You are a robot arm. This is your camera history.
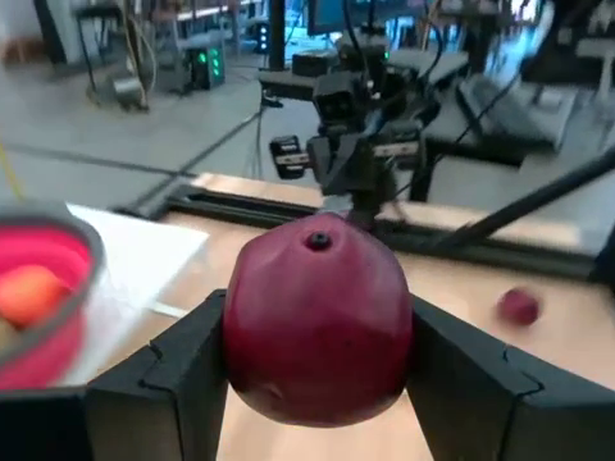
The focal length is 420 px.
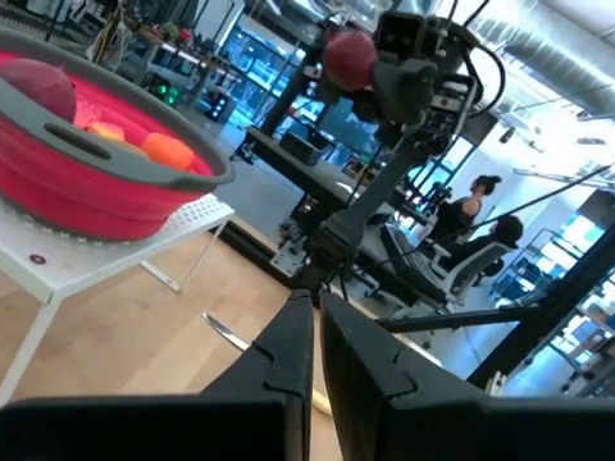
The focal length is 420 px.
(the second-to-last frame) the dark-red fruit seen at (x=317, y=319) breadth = 4 cm
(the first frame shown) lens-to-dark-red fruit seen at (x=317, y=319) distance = 8 cm
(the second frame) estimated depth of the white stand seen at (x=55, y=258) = 25 cm
